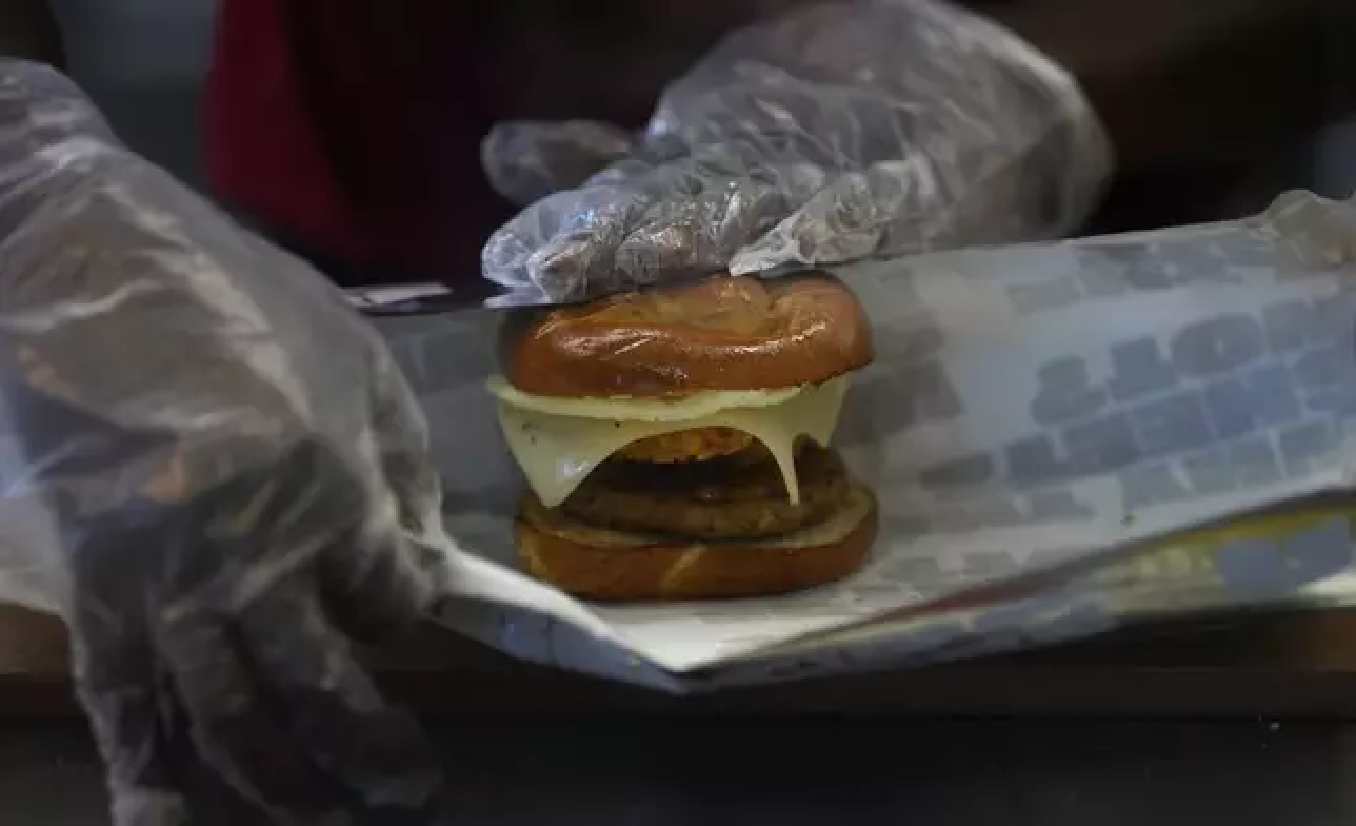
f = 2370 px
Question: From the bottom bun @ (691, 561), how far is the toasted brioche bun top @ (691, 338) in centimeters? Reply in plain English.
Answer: Measured in 3D, the distance from the bottom bun @ (691, 561) to the toasted brioche bun top @ (691, 338) is 6.3 cm.

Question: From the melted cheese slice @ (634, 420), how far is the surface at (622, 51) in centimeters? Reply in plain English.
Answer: Measured in 3D, the distance from the melted cheese slice @ (634, 420) to the surface at (622, 51) is 19.0 cm.

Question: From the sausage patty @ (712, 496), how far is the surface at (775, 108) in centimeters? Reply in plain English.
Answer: Measured in 3D, the distance from the sausage patty @ (712, 496) to the surface at (775, 108) is 15.0 cm.

